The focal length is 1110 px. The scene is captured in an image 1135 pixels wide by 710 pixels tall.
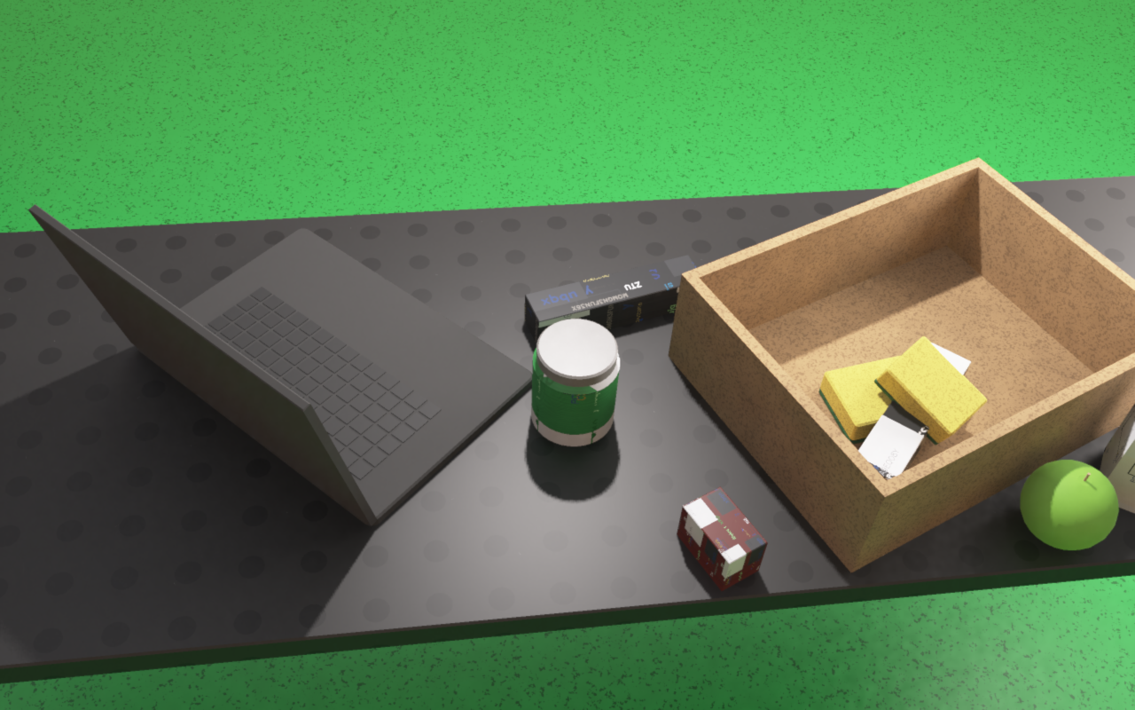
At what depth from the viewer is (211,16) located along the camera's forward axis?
267.1 cm

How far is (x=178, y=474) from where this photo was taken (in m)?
1.051

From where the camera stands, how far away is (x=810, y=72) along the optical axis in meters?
2.624

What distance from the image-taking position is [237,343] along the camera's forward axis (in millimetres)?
1148

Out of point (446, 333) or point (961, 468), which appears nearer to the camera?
point (961, 468)

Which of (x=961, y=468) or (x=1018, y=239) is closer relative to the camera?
(x=961, y=468)

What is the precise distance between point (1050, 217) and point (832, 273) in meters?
0.230

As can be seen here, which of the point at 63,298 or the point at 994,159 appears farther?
the point at 994,159

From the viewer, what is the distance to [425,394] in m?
1.114

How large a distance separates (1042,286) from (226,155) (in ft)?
5.551

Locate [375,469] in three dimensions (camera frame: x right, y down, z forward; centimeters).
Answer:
(-18.1, 10.8, 105.0)

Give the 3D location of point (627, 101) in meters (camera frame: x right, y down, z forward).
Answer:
(0.135, -0.571, 2.513)

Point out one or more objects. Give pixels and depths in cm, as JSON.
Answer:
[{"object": "box", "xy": [610, 297], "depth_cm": 117.7}]

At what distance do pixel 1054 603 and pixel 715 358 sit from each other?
36.46 inches

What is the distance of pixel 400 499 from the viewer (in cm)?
103.2

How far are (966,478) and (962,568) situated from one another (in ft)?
0.283

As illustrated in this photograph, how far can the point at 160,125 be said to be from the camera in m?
2.380

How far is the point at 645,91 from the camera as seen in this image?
2542mm
